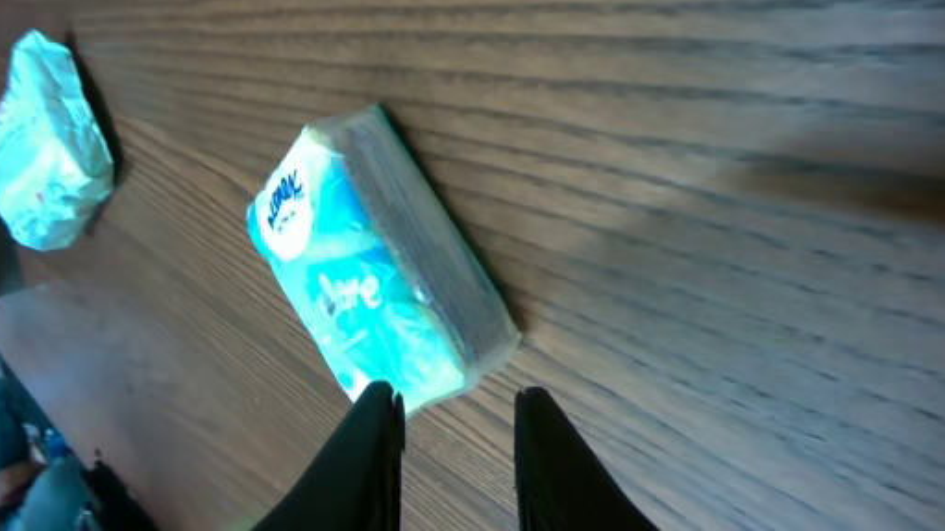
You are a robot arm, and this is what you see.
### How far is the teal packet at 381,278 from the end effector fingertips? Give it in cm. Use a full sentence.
Distance from the claw tips to the teal packet at 381,278 is estimated at 5 cm.

